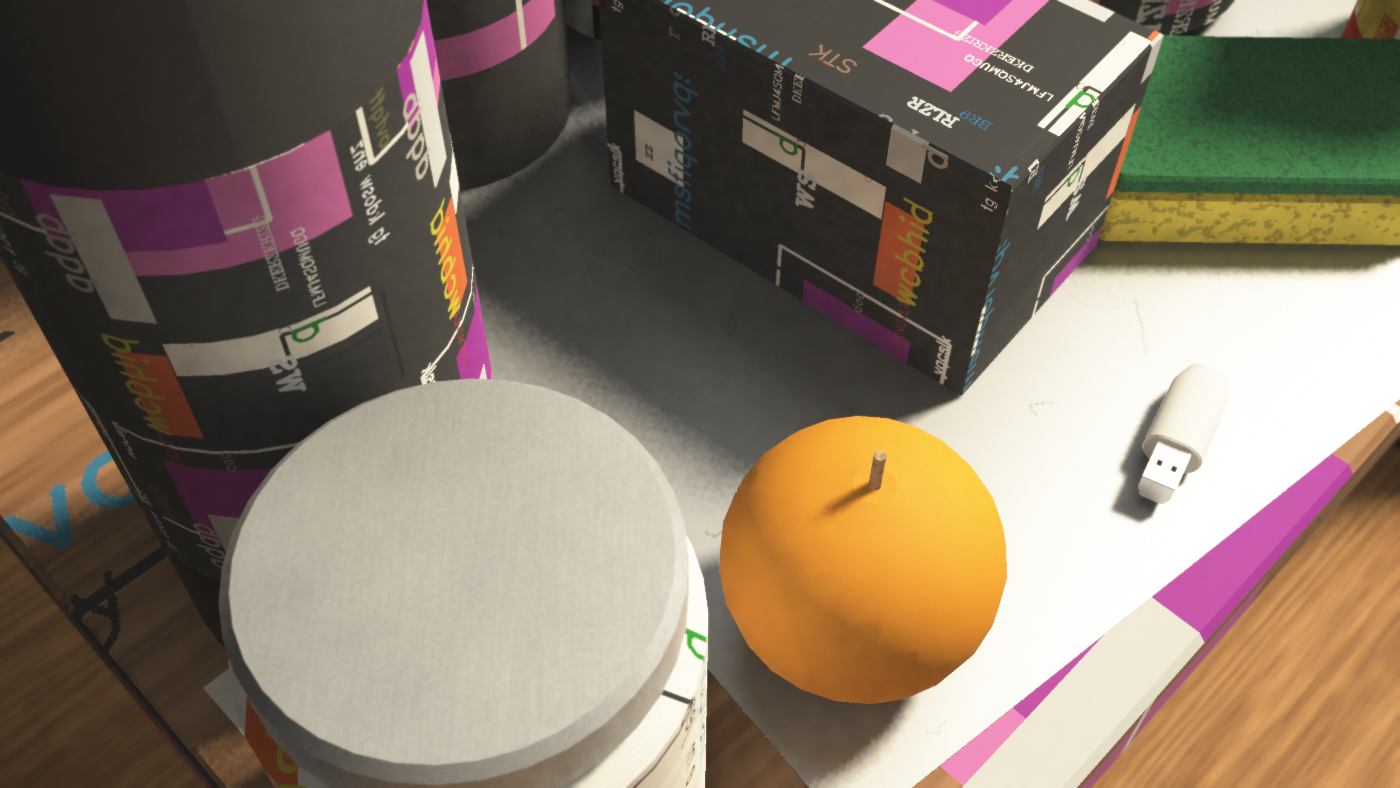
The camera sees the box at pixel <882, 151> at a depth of thirty-two centimetres.
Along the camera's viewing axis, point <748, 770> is thirty centimetres out.
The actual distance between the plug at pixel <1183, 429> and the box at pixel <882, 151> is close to ten centimetres.
